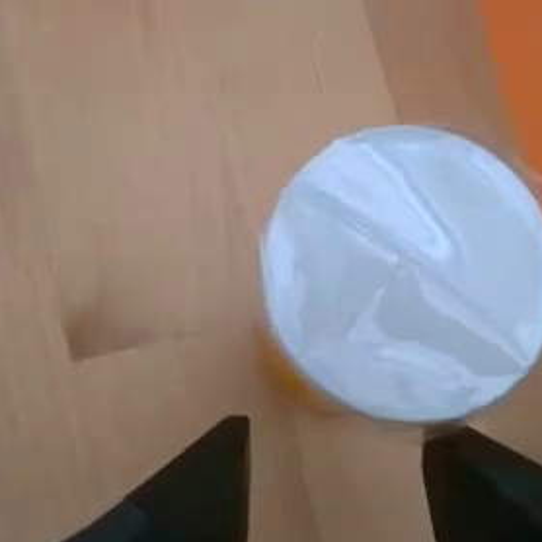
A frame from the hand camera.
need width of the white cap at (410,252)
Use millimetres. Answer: 43 mm
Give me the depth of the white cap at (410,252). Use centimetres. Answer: Maybe 9.0 cm.
